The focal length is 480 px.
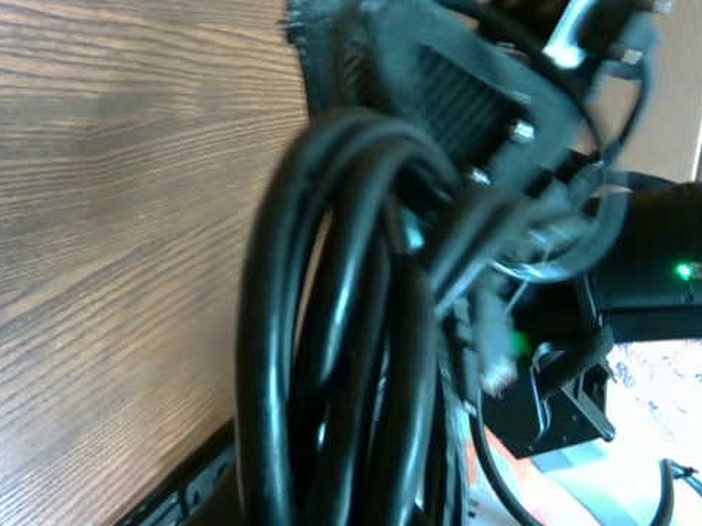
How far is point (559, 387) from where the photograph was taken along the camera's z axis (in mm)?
252

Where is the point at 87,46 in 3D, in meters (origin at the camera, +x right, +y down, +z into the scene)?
(-0.172, -0.142, 0.298)

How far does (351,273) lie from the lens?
7.4 cm

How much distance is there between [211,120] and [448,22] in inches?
12.37

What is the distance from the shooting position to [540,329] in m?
0.254

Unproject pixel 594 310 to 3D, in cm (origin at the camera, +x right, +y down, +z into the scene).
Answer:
(11.9, 2.3, 24.1)

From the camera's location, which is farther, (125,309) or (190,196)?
(190,196)

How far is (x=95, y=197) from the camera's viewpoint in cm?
31.5

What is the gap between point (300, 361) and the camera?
7.2cm

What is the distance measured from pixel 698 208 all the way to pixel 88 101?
0.344 m

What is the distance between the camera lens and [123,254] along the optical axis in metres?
0.339

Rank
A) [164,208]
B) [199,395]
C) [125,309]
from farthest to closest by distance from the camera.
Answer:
[199,395] > [164,208] > [125,309]

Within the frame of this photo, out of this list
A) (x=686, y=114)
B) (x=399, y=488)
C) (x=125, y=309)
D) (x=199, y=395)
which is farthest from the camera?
(x=686, y=114)

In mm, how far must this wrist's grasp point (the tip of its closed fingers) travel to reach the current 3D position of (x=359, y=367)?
32

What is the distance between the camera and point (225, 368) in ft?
1.500

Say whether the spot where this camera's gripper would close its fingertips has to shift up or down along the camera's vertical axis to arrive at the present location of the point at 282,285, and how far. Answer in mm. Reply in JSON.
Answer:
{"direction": "up", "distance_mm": 30}

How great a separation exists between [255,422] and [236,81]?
0.422 metres

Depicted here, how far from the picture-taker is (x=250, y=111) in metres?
0.454

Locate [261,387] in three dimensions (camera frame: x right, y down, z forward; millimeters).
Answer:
(-13, 17, 65)

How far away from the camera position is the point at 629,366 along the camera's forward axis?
2.807ft

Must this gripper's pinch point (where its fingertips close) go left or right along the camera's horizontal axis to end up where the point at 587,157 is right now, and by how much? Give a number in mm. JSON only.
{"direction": "right", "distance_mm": 90}

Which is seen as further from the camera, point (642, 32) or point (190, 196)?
point (190, 196)

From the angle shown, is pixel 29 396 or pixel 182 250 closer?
pixel 29 396

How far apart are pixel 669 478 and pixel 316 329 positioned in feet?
1.005

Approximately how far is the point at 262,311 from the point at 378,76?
8.6 centimetres

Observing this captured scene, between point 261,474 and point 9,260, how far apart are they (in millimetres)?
281

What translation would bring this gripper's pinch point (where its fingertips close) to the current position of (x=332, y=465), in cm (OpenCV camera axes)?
(0.4, -0.6, -2.9)
